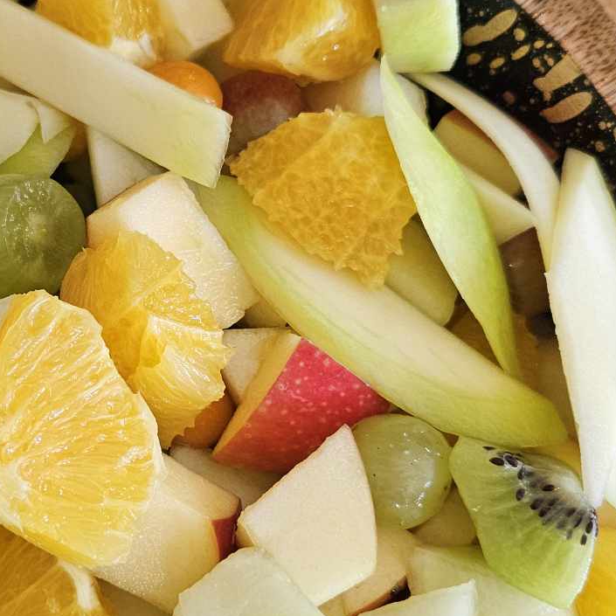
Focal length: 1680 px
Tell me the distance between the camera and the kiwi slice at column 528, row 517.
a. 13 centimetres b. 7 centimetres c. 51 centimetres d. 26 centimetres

d

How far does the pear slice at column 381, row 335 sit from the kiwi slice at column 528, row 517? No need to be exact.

4 centimetres

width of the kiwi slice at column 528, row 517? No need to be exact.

2 centimetres

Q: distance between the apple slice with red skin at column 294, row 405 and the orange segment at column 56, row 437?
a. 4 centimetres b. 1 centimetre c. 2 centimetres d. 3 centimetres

a

